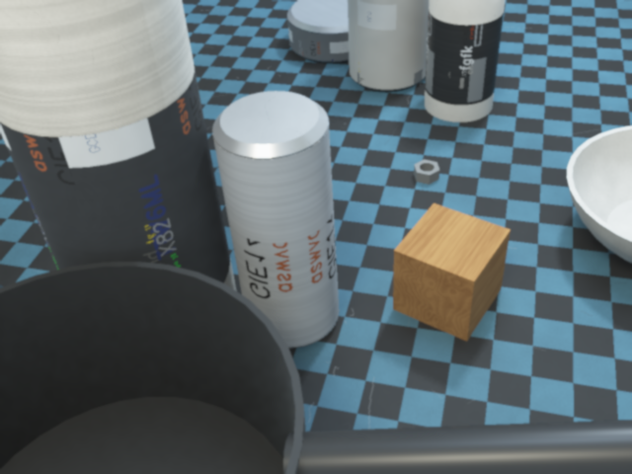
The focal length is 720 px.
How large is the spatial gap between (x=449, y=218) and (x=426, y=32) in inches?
9.13

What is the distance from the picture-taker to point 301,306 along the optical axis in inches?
14.60

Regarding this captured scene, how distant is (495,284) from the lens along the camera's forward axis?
0.404 meters

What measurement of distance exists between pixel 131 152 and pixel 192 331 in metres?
0.088

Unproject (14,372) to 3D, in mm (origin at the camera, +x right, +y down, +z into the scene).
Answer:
(-138, 62, 330)

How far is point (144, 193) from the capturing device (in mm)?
309

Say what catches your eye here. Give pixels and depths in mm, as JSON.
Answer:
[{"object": "cube", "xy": [449, 270], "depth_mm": 369}, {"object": "nut", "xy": [427, 172], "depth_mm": 495}]

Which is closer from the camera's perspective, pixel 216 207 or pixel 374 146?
pixel 216 207

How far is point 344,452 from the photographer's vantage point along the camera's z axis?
0.774 feet

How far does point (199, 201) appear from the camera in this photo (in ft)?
1.105

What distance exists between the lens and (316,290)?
1.211 ft

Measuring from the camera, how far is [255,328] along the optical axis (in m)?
0.294

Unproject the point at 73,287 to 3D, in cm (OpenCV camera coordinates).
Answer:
(-10.8, 2.3, 31.9)

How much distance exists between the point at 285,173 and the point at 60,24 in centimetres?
10.9

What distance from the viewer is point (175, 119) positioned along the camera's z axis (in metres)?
0.303

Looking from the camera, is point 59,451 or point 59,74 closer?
point 59,74

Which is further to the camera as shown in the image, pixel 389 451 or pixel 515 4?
pixel 515 4

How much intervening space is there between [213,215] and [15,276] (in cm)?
17.5
